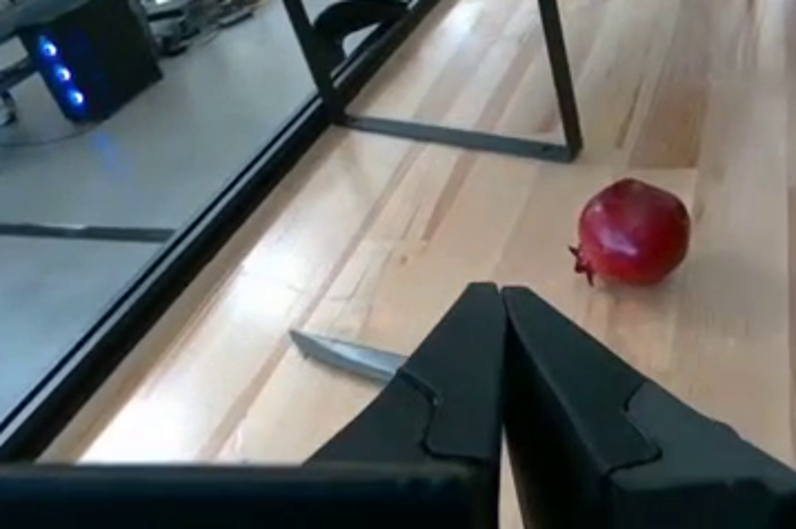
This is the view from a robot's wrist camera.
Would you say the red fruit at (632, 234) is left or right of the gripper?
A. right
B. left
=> A.
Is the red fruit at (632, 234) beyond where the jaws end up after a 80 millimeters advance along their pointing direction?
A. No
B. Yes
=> B.
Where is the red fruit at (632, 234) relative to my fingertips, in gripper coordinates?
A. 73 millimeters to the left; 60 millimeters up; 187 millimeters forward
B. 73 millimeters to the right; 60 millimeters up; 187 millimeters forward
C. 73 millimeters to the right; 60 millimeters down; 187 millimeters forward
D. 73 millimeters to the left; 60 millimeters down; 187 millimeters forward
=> C.
